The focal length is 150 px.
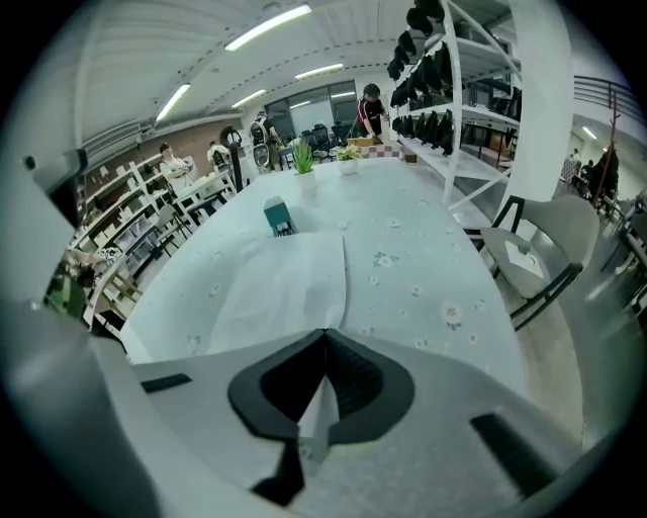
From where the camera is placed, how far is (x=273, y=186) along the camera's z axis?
48.9cm

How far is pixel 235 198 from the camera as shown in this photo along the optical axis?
0.508 m

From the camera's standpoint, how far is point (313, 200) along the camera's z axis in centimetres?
32.5

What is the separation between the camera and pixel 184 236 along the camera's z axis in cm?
189.0

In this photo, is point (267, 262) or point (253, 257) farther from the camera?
point (253, 257)

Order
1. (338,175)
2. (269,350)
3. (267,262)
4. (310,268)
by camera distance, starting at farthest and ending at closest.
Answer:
(338,175)
(267,262)
(310,268)
(269,350)

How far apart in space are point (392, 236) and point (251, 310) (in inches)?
7.69

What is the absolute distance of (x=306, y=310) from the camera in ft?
0.458

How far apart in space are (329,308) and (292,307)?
0.118ft

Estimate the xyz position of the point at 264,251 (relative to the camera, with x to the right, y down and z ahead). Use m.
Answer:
(-0.093, -0.003, 0.224)

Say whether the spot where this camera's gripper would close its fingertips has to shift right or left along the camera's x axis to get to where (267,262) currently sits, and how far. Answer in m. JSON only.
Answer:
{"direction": "left", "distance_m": 0.068}

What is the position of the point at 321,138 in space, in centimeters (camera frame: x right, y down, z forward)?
(-9.5, -358.5, 407.8)

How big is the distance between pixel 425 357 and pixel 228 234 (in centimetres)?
38.1

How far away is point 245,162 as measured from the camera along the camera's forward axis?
4.717m

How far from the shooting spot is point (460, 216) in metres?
1.090

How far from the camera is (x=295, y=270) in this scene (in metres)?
0.170

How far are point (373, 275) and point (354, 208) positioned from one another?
0.494ft

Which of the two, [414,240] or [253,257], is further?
[253,257]

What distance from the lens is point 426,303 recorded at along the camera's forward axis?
0.122 m

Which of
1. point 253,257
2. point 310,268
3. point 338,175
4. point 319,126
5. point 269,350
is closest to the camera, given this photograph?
point 269,350

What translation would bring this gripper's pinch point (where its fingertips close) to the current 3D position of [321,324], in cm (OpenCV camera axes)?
(0.4, 1.2, 2.4)

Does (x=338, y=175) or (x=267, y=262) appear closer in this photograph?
(x=267, y=262)

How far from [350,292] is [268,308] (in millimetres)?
85

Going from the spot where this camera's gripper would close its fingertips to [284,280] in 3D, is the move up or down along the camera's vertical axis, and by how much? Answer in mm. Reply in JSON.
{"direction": "up", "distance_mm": 23}

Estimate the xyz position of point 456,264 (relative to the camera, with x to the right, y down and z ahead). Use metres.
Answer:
(0.150, 0.013, 0.141)

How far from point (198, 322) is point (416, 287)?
25.5 cm

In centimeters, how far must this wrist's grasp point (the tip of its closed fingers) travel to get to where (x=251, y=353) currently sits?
7.8
